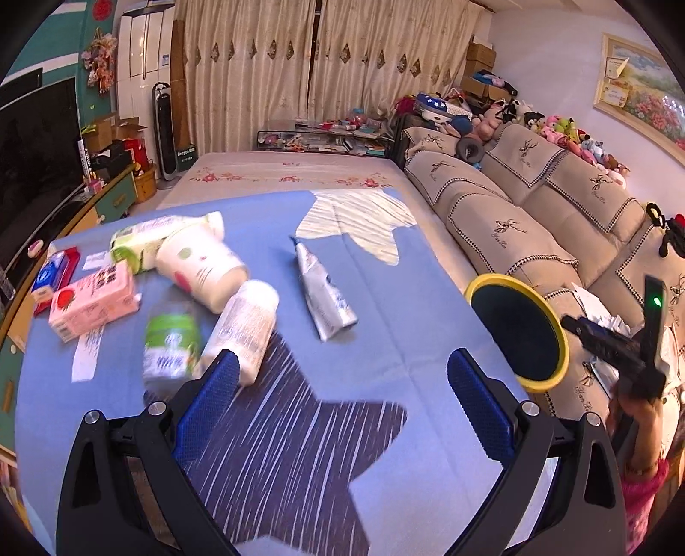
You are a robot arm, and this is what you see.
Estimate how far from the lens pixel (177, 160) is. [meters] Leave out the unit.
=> 1.96
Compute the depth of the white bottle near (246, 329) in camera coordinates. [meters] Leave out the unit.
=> 0.19
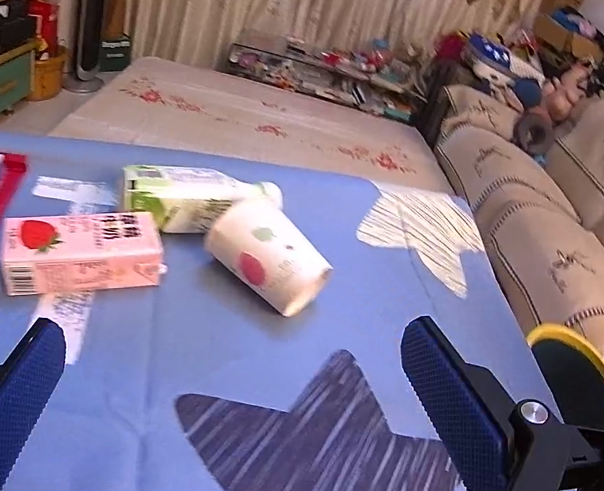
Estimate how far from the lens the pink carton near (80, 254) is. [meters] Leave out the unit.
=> 0.27
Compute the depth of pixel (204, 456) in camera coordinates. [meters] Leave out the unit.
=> 0.23
